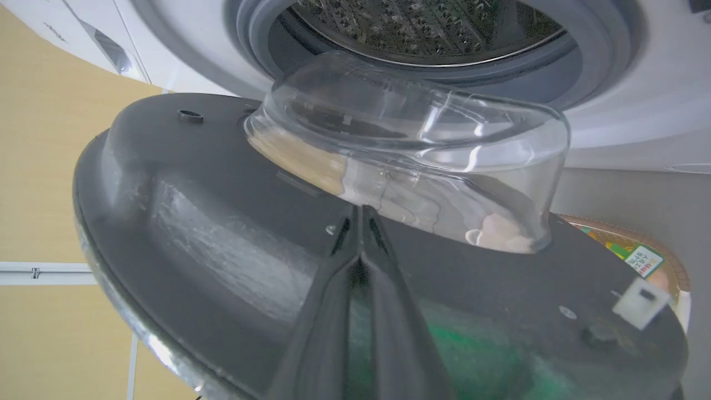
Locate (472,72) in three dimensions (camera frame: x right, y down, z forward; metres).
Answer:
(0.160, -0.168, 0.366)

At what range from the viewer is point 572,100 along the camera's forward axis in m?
0.259

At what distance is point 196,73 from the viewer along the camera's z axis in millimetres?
328

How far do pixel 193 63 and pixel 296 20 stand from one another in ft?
0.463

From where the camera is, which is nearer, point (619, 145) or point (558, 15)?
point (558, 15)

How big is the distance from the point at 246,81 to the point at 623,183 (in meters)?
0.635

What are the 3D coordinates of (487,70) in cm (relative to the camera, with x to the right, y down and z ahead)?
(17.1, -16.2, 34.6)

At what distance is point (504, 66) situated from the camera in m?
0.326

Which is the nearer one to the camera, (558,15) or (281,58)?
(558,15)

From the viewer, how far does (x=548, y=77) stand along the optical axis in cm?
27.7

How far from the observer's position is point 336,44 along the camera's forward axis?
42.6 cm

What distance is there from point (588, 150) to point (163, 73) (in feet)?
1.986

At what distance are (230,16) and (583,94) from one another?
12.64 inches

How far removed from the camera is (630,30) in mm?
159

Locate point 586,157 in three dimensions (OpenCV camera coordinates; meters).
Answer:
(0.369, -0.063, 0.424)

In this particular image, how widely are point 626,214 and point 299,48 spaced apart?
0.588m

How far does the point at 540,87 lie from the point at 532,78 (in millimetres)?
18

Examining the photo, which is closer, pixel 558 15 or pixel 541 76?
pixel 558 15

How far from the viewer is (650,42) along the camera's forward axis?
0.163m

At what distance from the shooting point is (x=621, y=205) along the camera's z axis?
1.500 feet

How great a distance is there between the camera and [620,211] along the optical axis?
1.494ft
